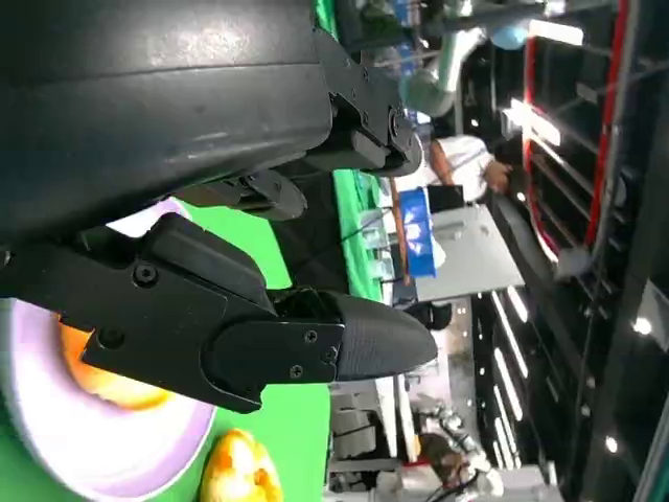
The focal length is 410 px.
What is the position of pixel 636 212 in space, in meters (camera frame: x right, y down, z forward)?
(2.824, -0.381, 3.887)

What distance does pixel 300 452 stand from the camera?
56.8 centimetres

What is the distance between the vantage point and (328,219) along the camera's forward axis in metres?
0.955

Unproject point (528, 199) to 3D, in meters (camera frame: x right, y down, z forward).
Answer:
(2.570, -0.732, 5.605)

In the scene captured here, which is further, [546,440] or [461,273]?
[546,440]

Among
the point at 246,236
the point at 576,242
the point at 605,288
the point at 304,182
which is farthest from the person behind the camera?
the point at 576,242

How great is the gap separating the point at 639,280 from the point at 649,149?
112.5 cm

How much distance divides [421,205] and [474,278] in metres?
0.479

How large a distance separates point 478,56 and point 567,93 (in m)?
1.257

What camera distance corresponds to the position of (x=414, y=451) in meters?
2.729

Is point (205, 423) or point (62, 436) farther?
point (205, 423)

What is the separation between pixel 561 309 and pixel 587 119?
2.159 m

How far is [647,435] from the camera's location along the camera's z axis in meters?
3.954

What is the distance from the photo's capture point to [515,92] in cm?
560.1

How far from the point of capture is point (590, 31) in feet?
13.534

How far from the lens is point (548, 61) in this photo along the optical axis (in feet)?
16.526

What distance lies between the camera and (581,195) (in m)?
4.786
